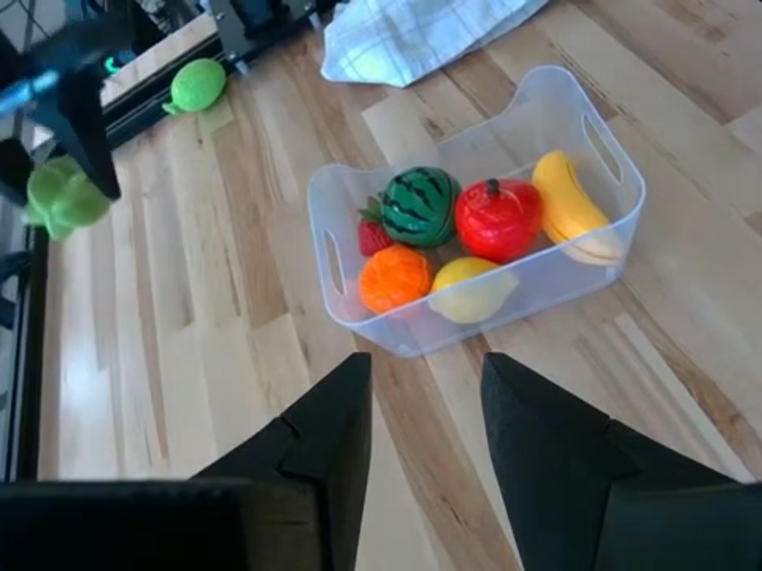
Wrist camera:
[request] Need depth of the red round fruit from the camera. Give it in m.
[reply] 0.325
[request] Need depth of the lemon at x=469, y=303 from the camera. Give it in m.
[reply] 0.303
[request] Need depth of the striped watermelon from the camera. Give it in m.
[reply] 0.345
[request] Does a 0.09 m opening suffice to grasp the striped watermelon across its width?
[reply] Yep.
